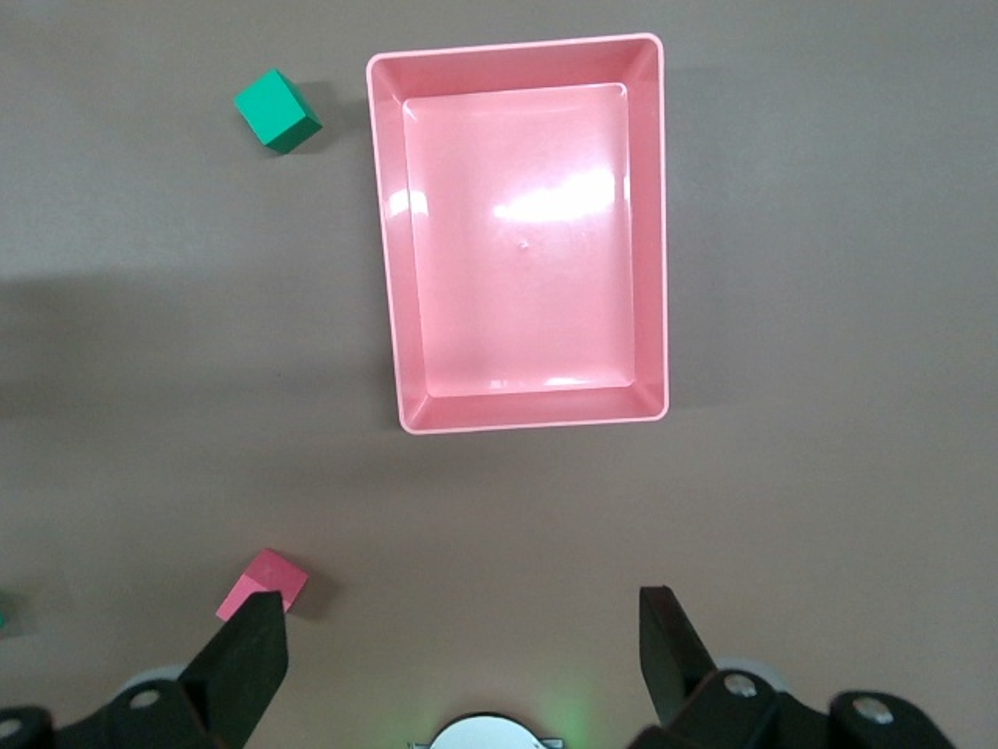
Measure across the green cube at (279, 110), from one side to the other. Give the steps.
True size ≈ 5.4 cm
Opposite edges: (254, 130), (302, 94)
Size in the image = √((302 - 254)² + (130 - 94)²) = 60 px
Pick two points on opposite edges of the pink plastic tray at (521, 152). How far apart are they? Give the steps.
True size ≈ 32.6 cm
Opposite edges: (514, 45), (542, 425)
Size in the image = √((542 - 514)² + (425 - 45)²) = 381 px
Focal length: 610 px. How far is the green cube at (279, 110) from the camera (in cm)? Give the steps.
Depth = focal length · true size / size in the image = 610 · 5.4 / 60 = 54.9 cm
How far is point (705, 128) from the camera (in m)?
0.586
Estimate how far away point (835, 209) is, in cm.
59.9
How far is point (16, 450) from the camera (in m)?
0.667
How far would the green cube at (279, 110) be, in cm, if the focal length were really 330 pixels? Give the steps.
Depth = focal length · true size / size in the image = 330 · 5.4 / 60 = 29.7 cm
